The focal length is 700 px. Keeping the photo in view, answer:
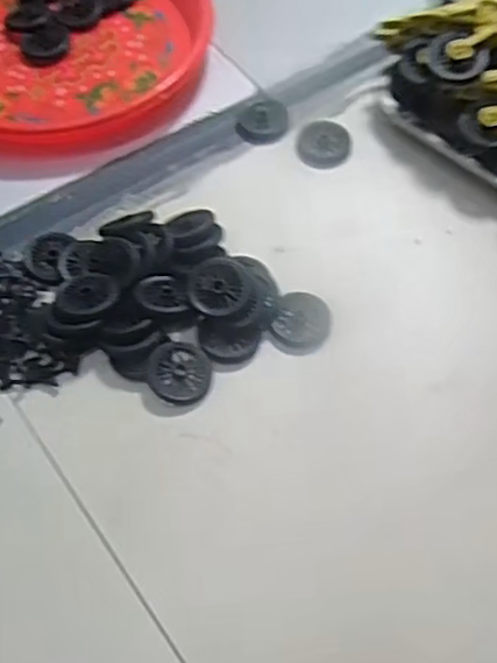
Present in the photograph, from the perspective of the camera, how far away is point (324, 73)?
1.870 feet

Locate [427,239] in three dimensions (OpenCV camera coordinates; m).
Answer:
(0.120, -0.060, 0.474)

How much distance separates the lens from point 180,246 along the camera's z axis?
45.3cm

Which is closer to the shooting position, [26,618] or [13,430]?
[26,618]

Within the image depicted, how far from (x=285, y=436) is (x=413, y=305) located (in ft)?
0.412

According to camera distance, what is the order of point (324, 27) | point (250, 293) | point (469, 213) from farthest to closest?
point (324, 27) > point (469, 213) > point (250, 293)

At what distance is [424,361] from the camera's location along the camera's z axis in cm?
42.3

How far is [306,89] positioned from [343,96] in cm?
3.0

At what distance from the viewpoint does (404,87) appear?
0.522 metres

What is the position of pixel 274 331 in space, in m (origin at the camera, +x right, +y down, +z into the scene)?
(0.016, 0.001, 0.433)

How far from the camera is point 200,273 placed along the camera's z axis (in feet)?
1.410

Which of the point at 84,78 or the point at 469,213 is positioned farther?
the point at 84,78

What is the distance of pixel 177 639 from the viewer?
33.2cm

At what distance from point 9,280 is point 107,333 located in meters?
0.083

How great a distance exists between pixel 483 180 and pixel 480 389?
0.539ft

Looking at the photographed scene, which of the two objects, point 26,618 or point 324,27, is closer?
point 26,618

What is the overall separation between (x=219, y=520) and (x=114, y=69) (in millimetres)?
373

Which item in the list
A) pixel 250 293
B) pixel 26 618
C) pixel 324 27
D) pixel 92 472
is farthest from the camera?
pixel 324 27

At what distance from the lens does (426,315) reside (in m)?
0.442

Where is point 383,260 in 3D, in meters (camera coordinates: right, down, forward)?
(0.090, -0.045, 0.467)

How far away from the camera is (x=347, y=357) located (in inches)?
16.60

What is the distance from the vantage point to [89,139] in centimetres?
53.8
